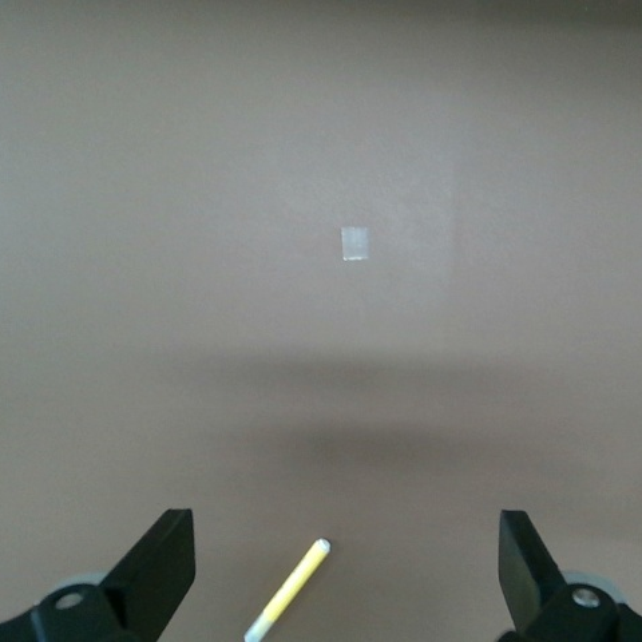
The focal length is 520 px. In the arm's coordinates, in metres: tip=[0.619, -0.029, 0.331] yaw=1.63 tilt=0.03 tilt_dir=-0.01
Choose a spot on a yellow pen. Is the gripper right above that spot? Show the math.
Yellow pen: at (314, 555)
Spot straight below the gripper: (370, 349)
Offset right in the image ~ -0.059 m
Offset up in the image ~ -0.204 m
Image right, in the arm's axes = (cos(yaw), sin(yaw)) = (cos(1.63), sin(1.63)) = (-0.059, 0.998)
Image up, in the arm's axes = (-sin(yaw), cos(yaw)) = (-0.998, -0.059)
Move = offset right * image right + offset up * image up = -0.059 * (-0.059, 0.998) + (-0.204) * (-0.998, -0.059) = (0.207, -0.047) m
Target = tip + move = (0.619, -0.029) + (0.207, -0.047) = (0.826, -0.076) m
Length of the move = sqrt(0.207**2 + (-0.047)**2) = 0.212 m
Lined up (within 0.02 m)? 0.212 >= 0.02, so no
